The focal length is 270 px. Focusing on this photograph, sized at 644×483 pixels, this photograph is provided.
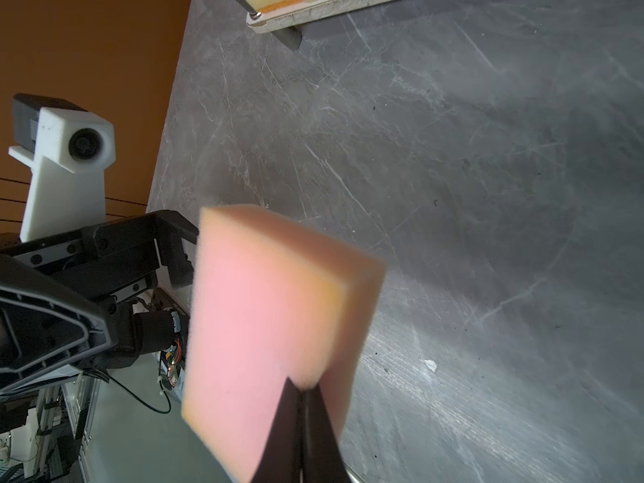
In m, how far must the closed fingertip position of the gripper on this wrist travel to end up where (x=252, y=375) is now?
0.017

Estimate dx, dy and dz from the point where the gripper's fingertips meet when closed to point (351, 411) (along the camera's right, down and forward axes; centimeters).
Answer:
(3.5, 10.6, 17.3)

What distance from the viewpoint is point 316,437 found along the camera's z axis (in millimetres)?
67

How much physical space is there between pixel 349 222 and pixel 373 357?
124mm

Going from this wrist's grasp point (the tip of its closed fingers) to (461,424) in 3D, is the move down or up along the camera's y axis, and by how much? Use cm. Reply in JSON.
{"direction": "down", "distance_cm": 8.1}

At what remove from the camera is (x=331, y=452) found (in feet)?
0.209

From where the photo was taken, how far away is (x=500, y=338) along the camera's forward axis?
20.8cm

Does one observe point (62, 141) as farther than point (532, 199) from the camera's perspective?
No

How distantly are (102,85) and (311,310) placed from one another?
2.334ft

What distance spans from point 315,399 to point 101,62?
28.81 inches

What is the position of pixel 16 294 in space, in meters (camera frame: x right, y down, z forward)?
(-0.150, 0.024, 0.122)

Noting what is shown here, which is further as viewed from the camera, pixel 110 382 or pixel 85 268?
pixel 110 382

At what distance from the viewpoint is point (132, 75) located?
0.552m

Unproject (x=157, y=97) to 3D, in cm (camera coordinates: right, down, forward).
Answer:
(-38.7, -31.7, 59.9)

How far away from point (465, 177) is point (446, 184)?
1.4 centimetres

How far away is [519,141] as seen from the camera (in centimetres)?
21.0

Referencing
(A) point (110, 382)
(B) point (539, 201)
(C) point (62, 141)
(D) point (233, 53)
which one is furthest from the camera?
(A) point (110, 382)

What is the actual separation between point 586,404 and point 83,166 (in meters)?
0.344

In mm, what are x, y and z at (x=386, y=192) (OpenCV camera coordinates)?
(60, -45, 266)

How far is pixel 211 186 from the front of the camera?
0.443 meters

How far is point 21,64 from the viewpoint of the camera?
0.432 m

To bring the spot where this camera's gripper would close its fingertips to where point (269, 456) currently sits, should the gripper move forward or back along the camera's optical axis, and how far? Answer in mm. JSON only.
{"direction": "back", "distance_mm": 33}

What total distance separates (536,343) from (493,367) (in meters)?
0.032

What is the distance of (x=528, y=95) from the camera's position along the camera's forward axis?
209mm

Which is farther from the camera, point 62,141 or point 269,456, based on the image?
point 62,141

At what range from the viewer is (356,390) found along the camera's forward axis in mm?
267

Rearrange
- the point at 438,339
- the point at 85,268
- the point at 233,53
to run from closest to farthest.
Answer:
the point at 85,268 → the point at 438,339 → the point at 233,53
